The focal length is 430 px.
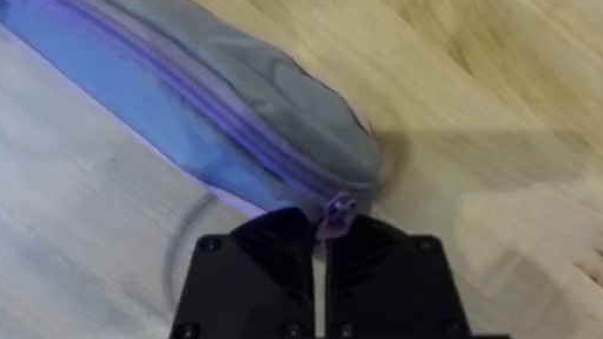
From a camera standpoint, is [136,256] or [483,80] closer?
[483,80]

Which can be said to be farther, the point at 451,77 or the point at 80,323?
the point at 80,323

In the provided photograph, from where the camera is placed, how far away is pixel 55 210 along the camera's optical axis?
258 millimetres

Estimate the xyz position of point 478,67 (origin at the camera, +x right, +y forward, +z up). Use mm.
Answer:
(99, 237, 57)

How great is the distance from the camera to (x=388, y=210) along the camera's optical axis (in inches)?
9.71

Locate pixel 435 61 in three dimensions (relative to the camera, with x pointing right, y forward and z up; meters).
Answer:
(0.075, 0.238, 0.060)

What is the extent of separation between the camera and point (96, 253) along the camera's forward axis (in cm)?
25.9

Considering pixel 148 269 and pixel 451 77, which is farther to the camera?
pixel 148 269

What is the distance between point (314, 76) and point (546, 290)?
0.604 ft

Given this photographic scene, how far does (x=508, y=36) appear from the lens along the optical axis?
23.4cm

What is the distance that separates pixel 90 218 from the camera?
0.258 metres

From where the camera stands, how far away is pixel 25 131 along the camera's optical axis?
0.255m

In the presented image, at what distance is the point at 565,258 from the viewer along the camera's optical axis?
0.243 metres

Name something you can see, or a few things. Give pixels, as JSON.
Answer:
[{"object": "bag", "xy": [194, 104]}]

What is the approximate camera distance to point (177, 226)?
0.255 meters

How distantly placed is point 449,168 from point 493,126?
0.034 meters

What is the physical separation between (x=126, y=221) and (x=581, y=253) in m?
0.267

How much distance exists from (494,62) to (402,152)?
7.1cm
